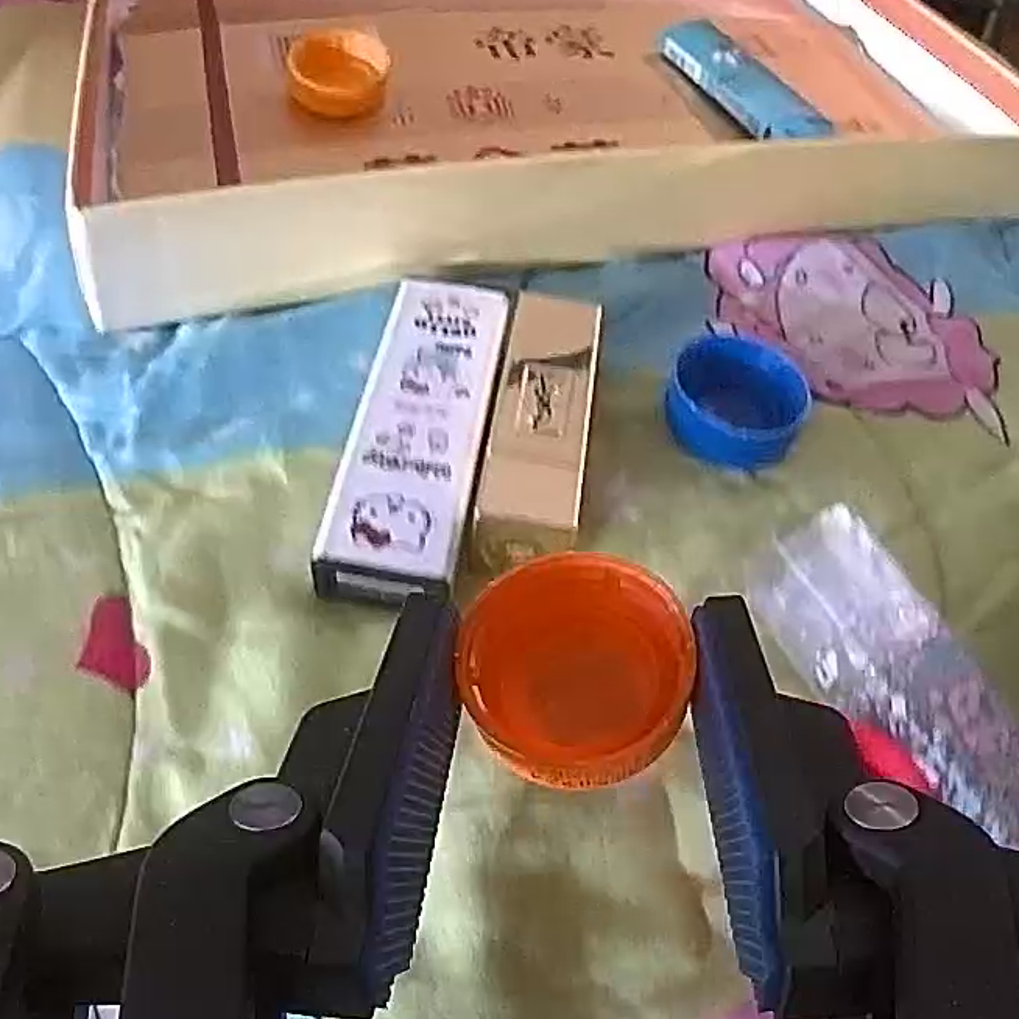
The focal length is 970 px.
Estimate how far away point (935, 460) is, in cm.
21.0
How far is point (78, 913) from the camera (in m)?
0.065
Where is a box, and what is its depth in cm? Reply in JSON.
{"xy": [525, 511], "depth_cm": 16.6}
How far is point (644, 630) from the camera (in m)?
0.123
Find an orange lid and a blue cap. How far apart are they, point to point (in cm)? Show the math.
Orange lid: pixel (578, 652), depth ~ 12.2 cm
Blue cap: pixel (734, 398), depth ~ 21.0 cm
Offset in the image plane ~ 4.6 cm
Depth offset = 21.0 - 12.2 = 8.8 cm
Total distance = sqrt(offset in the image plane**2 + depth offset**2) = sqrt(4.6**2 + 8.8**2) = 9.9 cm
